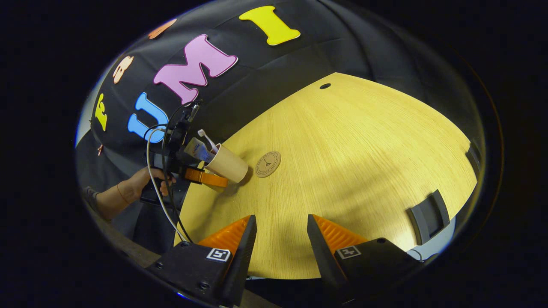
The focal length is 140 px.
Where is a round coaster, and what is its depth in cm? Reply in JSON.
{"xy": [268, 164], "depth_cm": 36.7}
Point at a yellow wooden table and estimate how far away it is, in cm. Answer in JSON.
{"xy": [364, 150], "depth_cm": 20.7}
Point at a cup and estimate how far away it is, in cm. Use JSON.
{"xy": [229, 167], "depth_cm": 30.6}
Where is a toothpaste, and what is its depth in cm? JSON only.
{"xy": [198, 150], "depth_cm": 27.6}
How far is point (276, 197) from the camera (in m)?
0.276
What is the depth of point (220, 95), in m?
0.552
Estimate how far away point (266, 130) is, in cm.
52.2
